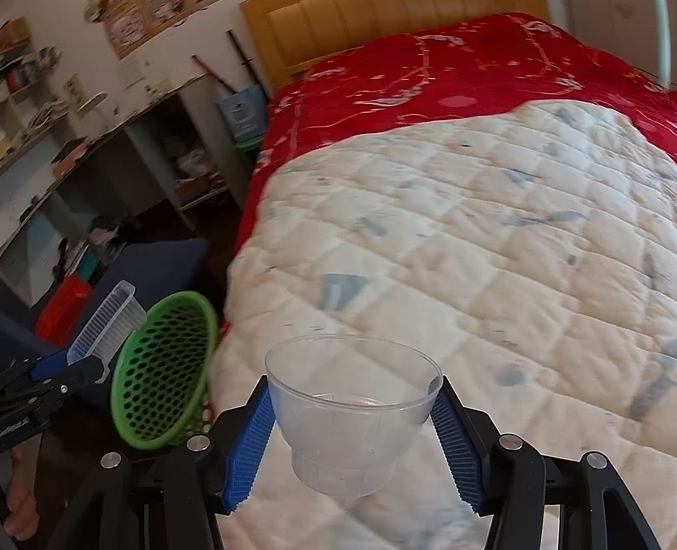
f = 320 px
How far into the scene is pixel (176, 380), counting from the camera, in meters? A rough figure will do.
Roughly 0.57 m.
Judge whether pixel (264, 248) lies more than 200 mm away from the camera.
Yes.
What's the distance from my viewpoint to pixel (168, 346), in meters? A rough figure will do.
Roughly 0.55 m.
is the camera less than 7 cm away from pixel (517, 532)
Yes.
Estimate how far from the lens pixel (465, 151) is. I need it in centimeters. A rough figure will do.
Roughly 41 cm.
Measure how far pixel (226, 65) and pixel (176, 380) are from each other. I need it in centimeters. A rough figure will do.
Roughly 174 cm.
